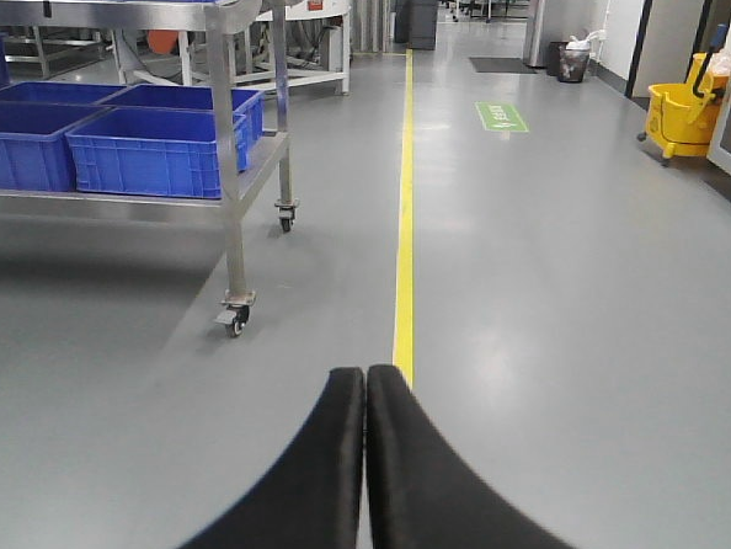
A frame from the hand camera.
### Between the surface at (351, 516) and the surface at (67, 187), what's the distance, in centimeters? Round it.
Around 187 cm.

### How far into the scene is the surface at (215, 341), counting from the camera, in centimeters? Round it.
Around 176 cm.

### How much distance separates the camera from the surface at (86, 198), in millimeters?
Around 1652 mm.

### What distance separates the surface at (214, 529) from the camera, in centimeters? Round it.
Around 7 cm.

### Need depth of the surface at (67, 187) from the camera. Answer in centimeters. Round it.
Around 172 cm.

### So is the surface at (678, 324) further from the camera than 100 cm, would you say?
Yes.

